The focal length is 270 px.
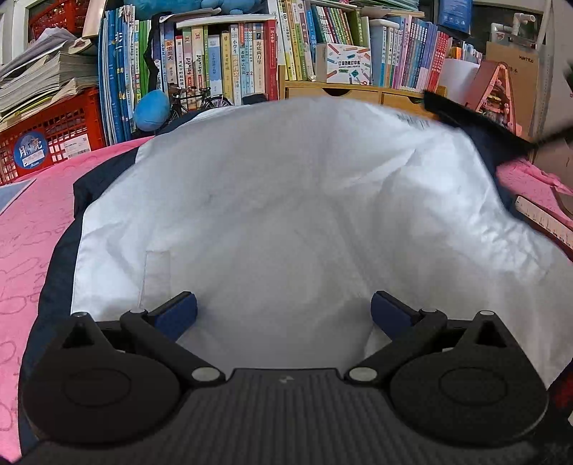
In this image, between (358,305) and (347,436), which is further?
(358,305)

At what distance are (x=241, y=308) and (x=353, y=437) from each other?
0.106m

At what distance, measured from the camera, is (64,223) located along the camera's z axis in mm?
224

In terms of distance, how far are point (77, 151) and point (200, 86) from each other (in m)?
0.274

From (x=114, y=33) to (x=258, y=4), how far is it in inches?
11.60

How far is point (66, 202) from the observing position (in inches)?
10.18

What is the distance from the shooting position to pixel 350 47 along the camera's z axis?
0.466m

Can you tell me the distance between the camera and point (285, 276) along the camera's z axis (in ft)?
0.501

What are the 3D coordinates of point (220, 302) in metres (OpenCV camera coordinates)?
(-0.036, 0.038, 0.141)

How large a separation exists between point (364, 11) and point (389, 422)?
72.9cm

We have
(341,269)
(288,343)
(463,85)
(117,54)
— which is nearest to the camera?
(288,343)

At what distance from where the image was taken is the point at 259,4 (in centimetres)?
41.1

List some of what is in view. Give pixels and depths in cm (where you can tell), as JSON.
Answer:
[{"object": "cardboard box", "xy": [514, 69]}, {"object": "small pink toy house", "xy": [496, 93], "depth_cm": 42.4}, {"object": "red crate", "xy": [53, 131]}]

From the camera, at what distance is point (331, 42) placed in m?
0.509

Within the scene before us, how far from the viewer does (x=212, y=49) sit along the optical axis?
0.434 metres

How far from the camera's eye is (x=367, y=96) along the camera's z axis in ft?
1.753

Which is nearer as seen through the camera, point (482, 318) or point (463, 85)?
point (482, 318)

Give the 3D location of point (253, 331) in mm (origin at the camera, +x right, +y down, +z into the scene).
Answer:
(-17, 51, 131)
